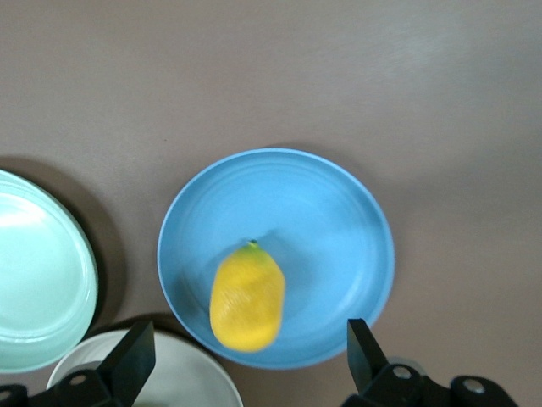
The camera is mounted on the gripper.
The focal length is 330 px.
Input: Looking at the picture, what's the actual width of the lemon? (Unit: cm) Answer in a sentence.
Output: The lemon measures 5.7 cm across.
Input: Looking at the picture, what's the actual width of the blue plate? (Unit: cm) Answer in a sentence.
Output: The blue plate measures 19.8 cm across.
Input: Please tell me the depth of the blue plate as seen from the camera. (Unit: cm) Answer in a sentence.
Output: Relative to the camera, the blue plate sits at a depth of 28.0 cm.
Input: Tell me how long the lemon is, end to end. (Unit: cm) Answer in a sentence.
Output: The actual length of the lemon is close to 8.6 cm.
